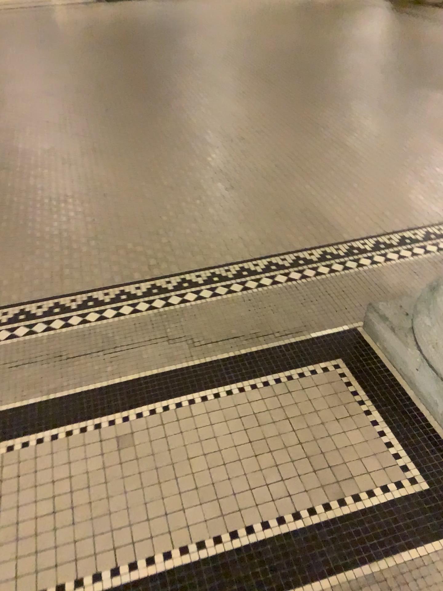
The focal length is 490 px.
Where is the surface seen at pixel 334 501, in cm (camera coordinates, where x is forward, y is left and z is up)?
(121, -28, -52)

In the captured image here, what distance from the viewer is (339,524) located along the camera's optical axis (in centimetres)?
118

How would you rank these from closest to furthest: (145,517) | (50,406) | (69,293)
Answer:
(145,517)
(50,406)
(69,293)

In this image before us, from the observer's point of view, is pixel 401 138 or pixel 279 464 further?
pixel 401 138

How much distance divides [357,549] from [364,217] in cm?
162

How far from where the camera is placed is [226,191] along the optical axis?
2559mm

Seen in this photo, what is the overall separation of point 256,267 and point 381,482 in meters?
0.99

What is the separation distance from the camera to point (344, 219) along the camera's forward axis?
2342 mm

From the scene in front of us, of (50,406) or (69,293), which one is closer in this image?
(50,406)

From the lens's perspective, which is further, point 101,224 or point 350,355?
point 101,224

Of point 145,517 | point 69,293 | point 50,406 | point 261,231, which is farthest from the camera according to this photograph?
point 261,231

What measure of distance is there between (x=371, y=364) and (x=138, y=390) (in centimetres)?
74

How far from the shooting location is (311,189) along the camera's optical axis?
2574mm

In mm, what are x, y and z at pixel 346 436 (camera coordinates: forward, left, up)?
(1354, -347, -406)

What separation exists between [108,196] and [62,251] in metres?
0.53

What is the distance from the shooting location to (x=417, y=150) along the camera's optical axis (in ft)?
9.97

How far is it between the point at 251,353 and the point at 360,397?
0.37m

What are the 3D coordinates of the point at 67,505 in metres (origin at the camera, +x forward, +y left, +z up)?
(1.23, 0.38, -0.54)

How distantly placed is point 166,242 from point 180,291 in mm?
376

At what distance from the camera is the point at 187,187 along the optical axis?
2.62 metres

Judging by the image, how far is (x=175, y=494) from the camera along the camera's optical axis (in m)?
1.24

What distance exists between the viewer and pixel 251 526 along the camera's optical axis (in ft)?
3.84

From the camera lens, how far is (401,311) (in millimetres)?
1568
